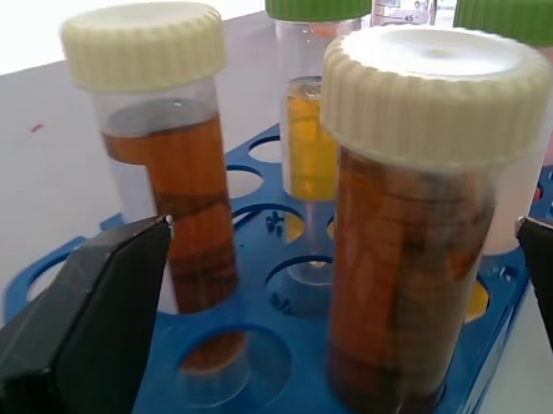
Work out how far the spot at pixel column 285, row 59 is from the camera's viewpoint.
[1] 0.09 m
[2] 0.18 m
[2] 0.18 m
Which sits in front relative to the camera, the spot at pixel column 131, row 29 or the spot at pixel column 41, row 144?
[1] the spot at pixel column 131, row 29
[2] the spot at pixel column 41, row 144
[1] the spot at pixel column 131, row 29
Tell which is farther away: the spot at pixel column 423, row 15 or the spot at pixel column 191, row 154.
[1] the spot at pixel column 191, row 154
[2] the spot at pixel column 423, row 15
[2] the spot at pixel column 423, row 15
Need depth of the spot at pixel column 416, row 87 from the camera.
[1] 0.04 m
[2] 0.07 m
[2] 0.07 m
How much distance lies between the spot at pixel column 131, row 29 and the spot at pixel column 41, row 144, point to point?
[1] 0.20 m
[2] 0.14 m
[3] 0.29 m
[3] 0.29 m
